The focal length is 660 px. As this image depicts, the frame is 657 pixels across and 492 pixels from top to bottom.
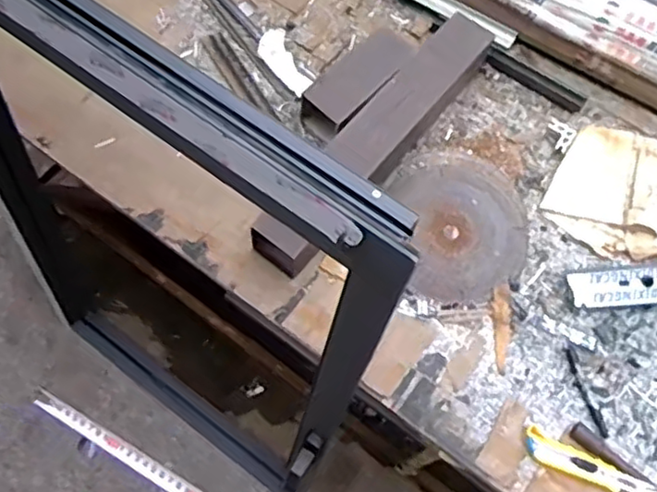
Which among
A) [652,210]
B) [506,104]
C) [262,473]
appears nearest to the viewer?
[652,210]

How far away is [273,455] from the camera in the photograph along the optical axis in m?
1.565

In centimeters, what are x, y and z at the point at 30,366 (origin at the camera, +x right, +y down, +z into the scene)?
(-74.0, 30.1, 164.6)

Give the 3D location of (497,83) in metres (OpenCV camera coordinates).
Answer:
(0.295, -0.283, 1.147)

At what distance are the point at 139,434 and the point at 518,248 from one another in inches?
39.74

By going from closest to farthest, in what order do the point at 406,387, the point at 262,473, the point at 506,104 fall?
the point at 406,387 < the point at 506,104 < the point at 262,473

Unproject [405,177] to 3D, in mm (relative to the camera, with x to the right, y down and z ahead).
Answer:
(125, -111, 1067)

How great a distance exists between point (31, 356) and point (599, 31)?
1.460 m

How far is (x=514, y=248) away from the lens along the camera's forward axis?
1.023 meters

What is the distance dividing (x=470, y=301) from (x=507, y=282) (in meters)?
0.068

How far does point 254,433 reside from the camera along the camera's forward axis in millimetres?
1584

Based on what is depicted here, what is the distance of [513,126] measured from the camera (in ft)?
3.662

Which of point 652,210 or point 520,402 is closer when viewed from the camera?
point 520,402

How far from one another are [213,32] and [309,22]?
0.167 metres

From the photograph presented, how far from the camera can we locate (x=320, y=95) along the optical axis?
1045 millimetres

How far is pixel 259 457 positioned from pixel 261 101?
87.5cm

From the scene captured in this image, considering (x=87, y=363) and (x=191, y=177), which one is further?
(x=87, y=363)

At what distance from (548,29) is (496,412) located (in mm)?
634

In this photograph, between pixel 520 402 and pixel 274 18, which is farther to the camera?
pixel 274 18

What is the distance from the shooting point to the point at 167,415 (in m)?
1.570

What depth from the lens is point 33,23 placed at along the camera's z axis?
2.033 ft

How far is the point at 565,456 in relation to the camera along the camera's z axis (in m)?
0.877

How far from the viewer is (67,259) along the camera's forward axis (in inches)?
62.24
